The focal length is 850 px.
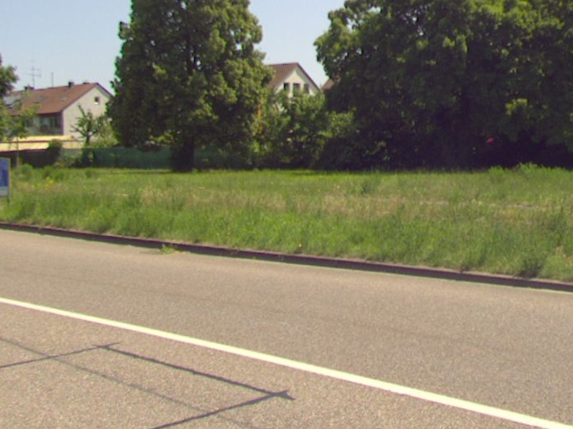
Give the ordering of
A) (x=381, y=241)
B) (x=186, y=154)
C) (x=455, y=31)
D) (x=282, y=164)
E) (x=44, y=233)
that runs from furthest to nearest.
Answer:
(x=282, y=164) > (x=186, y=154) > (x=455, y=31) > (x=44, y=233) > (x=381, y=241)

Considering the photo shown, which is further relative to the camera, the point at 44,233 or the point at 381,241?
the point at 44,233

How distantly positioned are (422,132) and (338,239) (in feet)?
114

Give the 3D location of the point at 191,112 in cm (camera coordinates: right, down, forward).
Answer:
(-540, -583, 4974)

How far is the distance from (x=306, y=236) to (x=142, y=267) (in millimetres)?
2271

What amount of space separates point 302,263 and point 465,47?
1001 inches

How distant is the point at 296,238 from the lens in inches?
470

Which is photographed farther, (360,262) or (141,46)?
(141,46)

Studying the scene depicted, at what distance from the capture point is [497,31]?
114ft

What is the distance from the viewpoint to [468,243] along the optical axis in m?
11.6

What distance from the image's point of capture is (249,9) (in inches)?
1958

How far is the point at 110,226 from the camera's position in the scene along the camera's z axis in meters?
15.8

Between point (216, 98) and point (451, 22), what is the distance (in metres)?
17.1

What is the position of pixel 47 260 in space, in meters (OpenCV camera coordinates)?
(-3.54, 0.64, 13.41)

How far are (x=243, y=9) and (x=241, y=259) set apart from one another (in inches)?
1543

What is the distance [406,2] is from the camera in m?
36.2

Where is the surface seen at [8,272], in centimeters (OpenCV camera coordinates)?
(-358, 71, 1178)

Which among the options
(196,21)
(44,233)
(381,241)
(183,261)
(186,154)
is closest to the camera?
(381,241)

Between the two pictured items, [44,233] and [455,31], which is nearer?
[44,233]

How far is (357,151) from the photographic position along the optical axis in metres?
49.8

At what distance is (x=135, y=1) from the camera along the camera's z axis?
4924cm

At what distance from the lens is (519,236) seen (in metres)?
11.0

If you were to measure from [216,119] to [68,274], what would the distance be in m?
38.1
